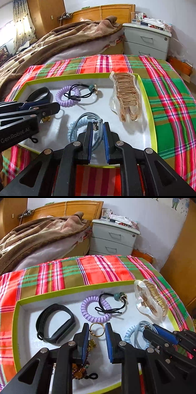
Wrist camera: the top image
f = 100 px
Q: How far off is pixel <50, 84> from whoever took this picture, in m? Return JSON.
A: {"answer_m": 0.201}
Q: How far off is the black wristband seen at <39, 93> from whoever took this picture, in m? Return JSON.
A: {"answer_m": 0.199}
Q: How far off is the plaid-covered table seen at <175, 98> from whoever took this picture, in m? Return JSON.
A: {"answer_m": 0.154}
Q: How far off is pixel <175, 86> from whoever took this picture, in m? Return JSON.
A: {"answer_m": 0.175}
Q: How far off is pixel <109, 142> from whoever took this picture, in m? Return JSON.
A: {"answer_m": 0.076}
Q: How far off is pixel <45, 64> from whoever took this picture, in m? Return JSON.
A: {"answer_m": 0.313}
